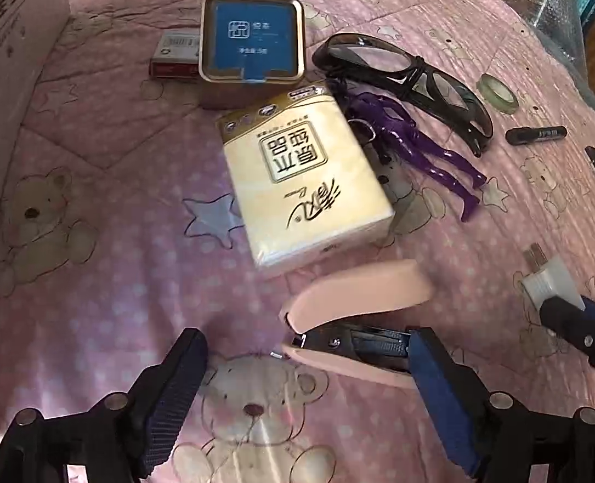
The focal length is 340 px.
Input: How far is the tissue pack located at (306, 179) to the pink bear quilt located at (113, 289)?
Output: 8.7 cm.
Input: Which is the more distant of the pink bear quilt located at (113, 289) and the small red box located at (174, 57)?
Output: The small red box.
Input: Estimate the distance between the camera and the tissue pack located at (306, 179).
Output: 12.4 cm.
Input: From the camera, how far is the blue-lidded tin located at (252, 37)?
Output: 12.9 cm.
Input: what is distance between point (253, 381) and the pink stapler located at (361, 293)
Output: 5.2 cm.
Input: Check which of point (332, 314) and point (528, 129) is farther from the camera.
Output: Point (528, 129).
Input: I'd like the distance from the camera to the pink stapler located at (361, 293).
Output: 11.3 cm.
